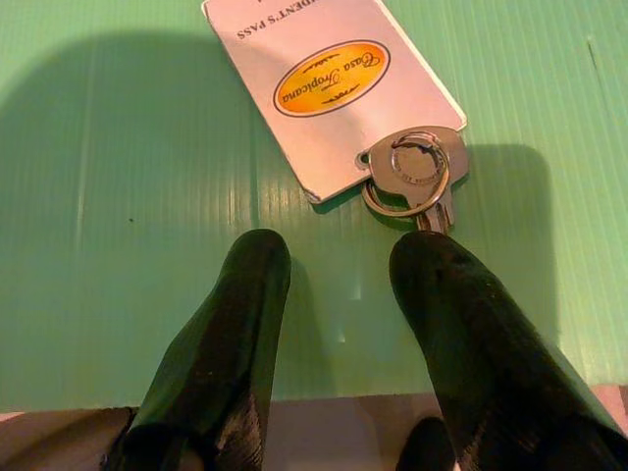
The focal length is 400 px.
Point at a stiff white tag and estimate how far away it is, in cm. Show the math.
Pixel: (324, 78)
Endpoints: (258, 107), (400, 27)
Size in pixels = √((400 - 258)² + (107 - 27)²) = 163 px
Physical size ≈ 5.1 cm
Depth = focal length × physical size / size in pixels = 400 × 5.1 / 163 = 12.5 cm
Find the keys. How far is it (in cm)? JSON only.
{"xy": [417, 177], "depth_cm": 10.5}
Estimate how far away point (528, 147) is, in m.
0.114
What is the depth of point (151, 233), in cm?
12.3
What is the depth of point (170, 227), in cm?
12.3
